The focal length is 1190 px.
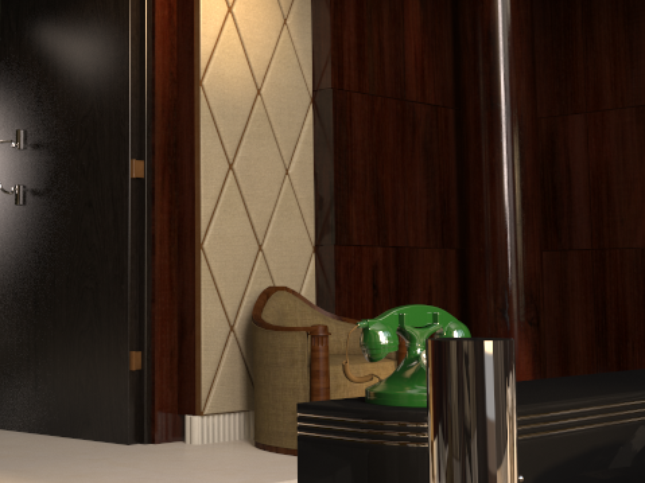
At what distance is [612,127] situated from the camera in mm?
5351

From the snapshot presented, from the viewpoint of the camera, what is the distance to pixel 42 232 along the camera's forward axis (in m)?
4.49

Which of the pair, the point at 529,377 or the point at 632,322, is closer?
the point at 529,377

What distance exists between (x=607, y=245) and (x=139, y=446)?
7.63ft

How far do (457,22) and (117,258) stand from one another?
77.8 inches

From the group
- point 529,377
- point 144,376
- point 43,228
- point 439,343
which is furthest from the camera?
point 529,377

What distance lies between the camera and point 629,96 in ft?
17.4

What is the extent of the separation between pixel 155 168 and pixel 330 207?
0.75 m

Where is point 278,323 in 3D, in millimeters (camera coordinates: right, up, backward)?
(-159, -289, -4260)

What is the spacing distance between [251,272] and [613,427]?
2713 mm

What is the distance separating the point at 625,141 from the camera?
209 inches

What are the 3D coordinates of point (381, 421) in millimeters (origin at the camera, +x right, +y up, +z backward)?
(73, -227, -1550)

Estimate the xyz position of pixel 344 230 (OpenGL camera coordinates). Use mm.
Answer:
(81, 43, -4655)

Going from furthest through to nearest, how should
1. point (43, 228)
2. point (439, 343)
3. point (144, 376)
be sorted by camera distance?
point (43, 228)
point (144, 376)
point (439, 343)

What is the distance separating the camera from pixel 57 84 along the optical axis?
14.6 ft

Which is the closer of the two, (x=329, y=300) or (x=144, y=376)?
(x=144, y=376)

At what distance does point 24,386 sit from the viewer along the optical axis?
4.52m

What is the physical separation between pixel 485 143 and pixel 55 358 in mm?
1927

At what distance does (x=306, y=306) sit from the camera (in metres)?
4.43

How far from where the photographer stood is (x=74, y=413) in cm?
435

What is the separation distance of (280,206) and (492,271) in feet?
3.13

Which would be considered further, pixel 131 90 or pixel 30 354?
pixel 30 354

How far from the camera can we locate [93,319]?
4.30 m
